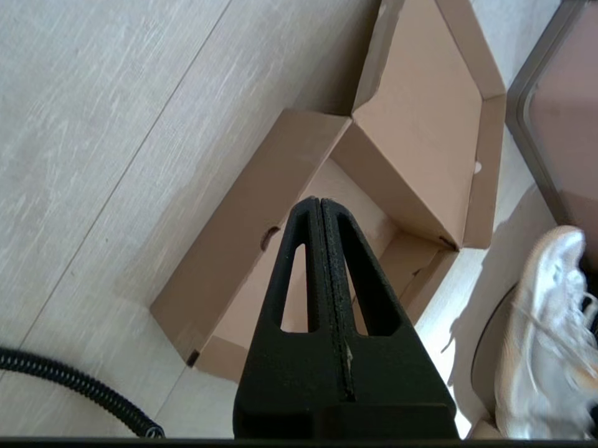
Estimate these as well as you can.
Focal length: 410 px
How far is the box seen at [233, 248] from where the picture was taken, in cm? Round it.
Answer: 41
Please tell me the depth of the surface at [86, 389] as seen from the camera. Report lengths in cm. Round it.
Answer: 42
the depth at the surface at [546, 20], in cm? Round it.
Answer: 72
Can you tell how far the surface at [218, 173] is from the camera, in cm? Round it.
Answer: 46
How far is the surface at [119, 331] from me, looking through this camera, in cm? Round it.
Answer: 46
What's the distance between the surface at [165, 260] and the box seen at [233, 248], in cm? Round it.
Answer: 10
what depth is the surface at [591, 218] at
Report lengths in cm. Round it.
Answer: 92
